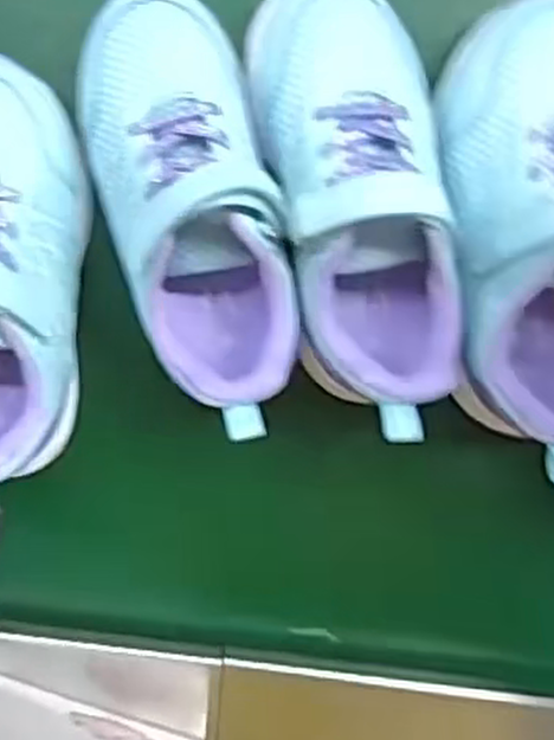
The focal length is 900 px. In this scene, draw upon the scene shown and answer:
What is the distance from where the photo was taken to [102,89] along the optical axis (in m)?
0.375

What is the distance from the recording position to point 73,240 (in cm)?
39.5

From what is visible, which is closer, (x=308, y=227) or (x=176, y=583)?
(x=308, y=227)

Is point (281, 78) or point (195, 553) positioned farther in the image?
point (195, 553)

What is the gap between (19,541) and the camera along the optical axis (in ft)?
1.618

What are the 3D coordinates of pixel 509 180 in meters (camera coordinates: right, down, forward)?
(0.094, -0.078, 0.377)

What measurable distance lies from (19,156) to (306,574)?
0.910 feet

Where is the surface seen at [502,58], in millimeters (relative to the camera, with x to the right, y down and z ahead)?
(95, -132, 381)

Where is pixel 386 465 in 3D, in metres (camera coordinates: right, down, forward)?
(0.055, 0.048, 0.497)

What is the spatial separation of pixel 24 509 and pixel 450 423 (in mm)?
229

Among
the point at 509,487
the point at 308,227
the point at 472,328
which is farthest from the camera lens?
the point at 509,487

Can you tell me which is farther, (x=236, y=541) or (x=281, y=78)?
(x=236, y=541)

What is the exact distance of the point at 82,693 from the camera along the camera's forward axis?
16.51 inches

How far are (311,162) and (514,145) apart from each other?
84 mm

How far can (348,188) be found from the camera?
0.353m

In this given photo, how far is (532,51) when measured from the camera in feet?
1.238

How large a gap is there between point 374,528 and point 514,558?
0.069 metres

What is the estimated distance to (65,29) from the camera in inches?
16.47

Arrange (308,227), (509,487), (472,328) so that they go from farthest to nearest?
1. (509,487)
2. (472,328)
3. (308,227)

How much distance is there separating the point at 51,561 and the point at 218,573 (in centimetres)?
9.2

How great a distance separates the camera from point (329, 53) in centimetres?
36.5

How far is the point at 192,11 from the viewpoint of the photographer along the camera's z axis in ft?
1.224

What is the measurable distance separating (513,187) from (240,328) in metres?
0.131
